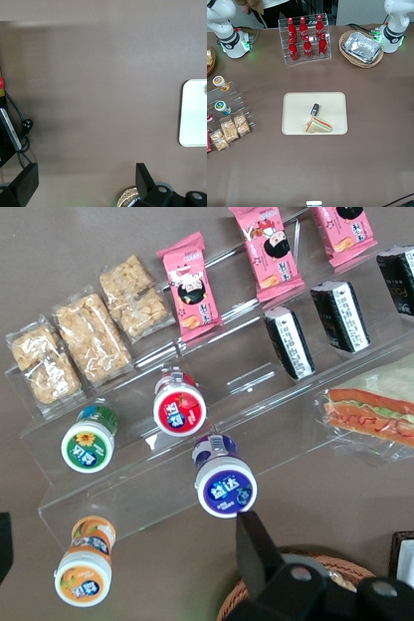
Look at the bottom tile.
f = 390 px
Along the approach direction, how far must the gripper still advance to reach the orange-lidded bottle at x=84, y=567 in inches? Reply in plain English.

Moving straight along its axis, the tool tip reaches the level of the orange-lidded bottle at x=84, y=567 after 7.9 inches.

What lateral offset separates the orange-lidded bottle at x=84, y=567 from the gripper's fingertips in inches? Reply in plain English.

The side offset from the fingertips to the orange-lidded bottle at x=84, y=567 works out to 2.2 inches to the left.

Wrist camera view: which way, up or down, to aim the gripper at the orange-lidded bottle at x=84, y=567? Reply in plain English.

In this camera frame, the fingers aim at the orange-lidded bottle at x=84, y=567 once they move down.

